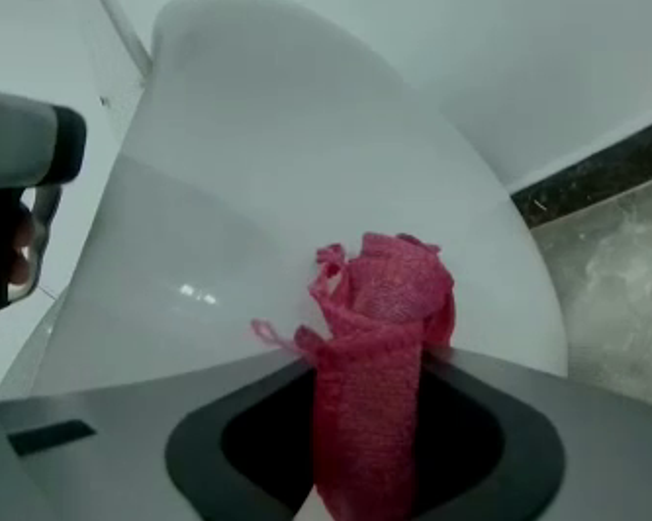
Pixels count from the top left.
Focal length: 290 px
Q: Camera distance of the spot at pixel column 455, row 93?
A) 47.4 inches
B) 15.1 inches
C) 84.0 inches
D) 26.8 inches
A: B)
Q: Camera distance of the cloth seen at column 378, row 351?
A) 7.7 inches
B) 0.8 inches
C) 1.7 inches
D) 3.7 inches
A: D)
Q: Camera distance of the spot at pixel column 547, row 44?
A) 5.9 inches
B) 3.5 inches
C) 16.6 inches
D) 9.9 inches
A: D)
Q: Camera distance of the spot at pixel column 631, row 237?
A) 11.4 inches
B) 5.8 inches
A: A)
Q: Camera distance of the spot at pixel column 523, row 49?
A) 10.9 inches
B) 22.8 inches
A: A)
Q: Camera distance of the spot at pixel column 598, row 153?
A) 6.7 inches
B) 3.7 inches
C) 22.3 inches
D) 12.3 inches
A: D)
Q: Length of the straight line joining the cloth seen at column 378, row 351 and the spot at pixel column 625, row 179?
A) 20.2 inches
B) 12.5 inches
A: A)
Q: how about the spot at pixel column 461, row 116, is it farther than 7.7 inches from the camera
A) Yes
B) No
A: A)
